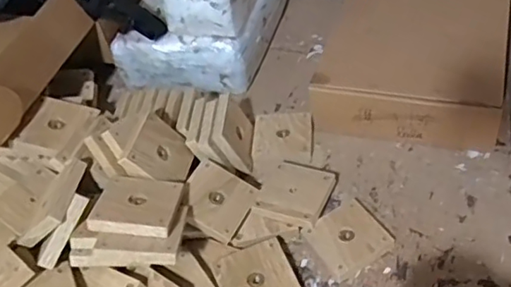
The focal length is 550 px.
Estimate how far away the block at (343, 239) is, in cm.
66.6
